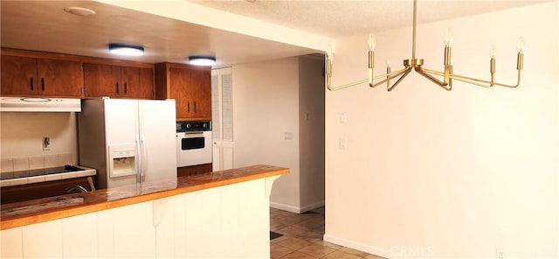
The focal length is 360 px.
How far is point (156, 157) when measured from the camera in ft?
13.7

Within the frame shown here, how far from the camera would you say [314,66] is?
208 inches

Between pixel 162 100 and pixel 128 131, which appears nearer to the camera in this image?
pixel 128 131

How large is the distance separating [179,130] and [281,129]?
1438mm

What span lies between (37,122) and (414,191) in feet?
12.9

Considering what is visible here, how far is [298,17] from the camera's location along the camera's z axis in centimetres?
286

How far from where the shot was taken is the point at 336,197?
3.84 m

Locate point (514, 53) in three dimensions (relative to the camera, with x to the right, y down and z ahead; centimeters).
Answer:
(176, -56, 272)

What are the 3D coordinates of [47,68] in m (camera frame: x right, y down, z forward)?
(-2.37, -0.62, 3.72)

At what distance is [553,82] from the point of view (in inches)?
102

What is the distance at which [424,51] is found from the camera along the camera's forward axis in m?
3.16

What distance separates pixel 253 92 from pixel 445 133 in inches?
123

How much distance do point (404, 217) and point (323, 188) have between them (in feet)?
7.42

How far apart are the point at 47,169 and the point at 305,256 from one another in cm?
290

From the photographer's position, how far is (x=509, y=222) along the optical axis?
9.20 ft

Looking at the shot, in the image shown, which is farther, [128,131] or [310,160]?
[310,160]

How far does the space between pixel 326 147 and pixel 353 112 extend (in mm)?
514

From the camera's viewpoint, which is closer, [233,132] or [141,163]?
[141,163]

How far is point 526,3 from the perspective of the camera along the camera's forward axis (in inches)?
102

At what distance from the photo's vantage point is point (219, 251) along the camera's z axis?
2523 millimetres

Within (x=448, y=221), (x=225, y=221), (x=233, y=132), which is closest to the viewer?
(x=225, y=221)

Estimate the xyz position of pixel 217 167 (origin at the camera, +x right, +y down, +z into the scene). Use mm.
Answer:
(-1044, 644, 6172)

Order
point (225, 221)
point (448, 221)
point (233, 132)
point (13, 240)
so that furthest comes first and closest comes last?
point (233, 132), point (448, 221), point (225, 221), point (13, 240)
